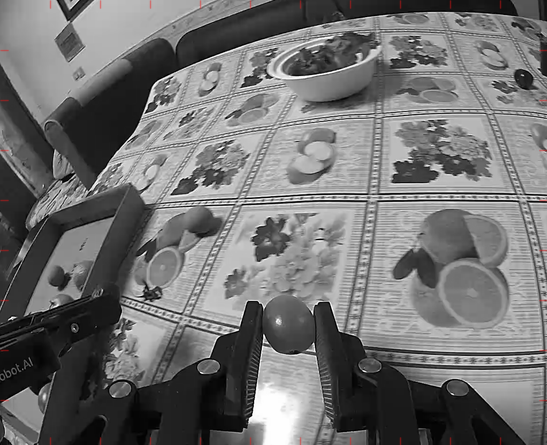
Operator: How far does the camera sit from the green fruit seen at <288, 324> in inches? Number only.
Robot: 4.1
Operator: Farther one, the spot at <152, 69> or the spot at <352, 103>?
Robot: spot at <152, 69>
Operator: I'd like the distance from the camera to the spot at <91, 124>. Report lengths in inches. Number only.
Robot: 47.1
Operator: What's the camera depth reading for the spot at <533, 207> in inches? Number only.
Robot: 6.0
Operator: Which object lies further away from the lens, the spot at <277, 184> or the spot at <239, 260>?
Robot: spot at <277, 184>
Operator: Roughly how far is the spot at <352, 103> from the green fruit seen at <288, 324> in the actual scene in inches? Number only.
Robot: 11.6
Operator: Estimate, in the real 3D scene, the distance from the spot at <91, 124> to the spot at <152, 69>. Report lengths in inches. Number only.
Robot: 21.6
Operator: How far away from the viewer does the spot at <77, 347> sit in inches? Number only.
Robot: 7.6
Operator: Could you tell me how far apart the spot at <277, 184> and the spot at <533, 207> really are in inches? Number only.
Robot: 8.7
